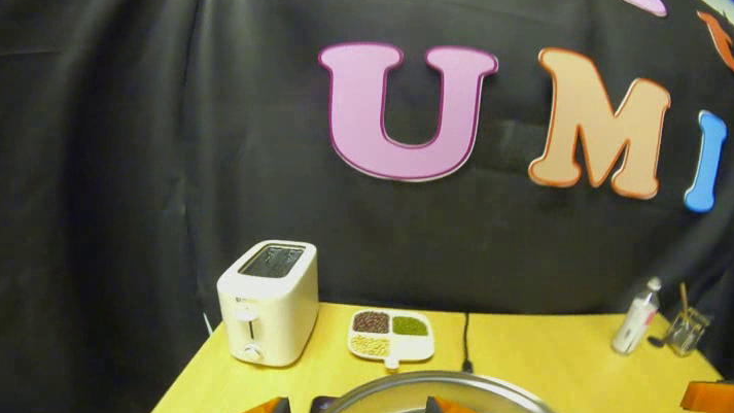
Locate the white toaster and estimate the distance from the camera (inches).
(268, 303), 16.5 in

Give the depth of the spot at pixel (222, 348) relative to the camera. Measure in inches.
18.7 in

